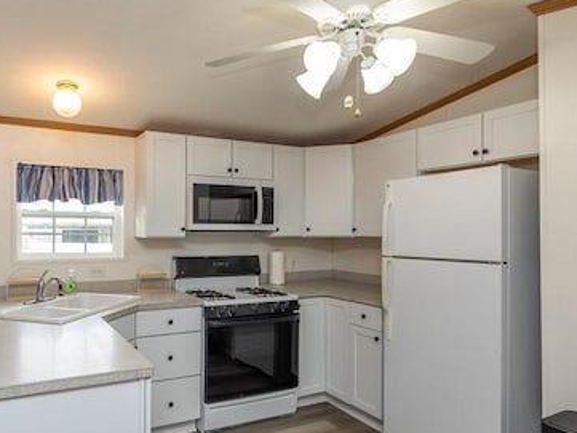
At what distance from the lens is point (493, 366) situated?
2.36 m

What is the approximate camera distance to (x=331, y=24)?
65.4 inches

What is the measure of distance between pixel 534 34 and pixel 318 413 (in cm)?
288

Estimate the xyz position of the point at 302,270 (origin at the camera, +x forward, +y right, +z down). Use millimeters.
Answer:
(4168, 97, 547)

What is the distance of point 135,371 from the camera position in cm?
138

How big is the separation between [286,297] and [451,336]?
45.7 inches

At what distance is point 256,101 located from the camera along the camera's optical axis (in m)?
3.08

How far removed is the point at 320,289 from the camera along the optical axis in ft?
12.0

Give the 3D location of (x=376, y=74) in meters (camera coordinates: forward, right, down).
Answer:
(1.61, 0.30, -0.52)

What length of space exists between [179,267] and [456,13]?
2.50 metres

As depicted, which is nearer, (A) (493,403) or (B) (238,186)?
(A) (493,403)

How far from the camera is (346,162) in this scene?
3831 mm

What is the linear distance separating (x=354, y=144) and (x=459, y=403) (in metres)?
2.19

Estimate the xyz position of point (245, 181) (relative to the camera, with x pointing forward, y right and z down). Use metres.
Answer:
(3.52, -0.40, -0.29)

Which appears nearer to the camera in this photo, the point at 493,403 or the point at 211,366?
the point at 493,403

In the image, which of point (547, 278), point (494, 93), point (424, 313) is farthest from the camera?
point (494, 93)

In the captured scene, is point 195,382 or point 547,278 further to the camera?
point 195,382

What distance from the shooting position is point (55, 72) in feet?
7.42

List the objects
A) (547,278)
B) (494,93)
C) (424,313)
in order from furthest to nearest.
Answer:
(494,93) → (424,313) → (547,278)

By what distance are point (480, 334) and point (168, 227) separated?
6.98 feet

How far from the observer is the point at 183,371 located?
2.75 metres

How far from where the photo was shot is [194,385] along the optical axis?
2795 millimetres

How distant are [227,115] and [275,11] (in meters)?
1.23
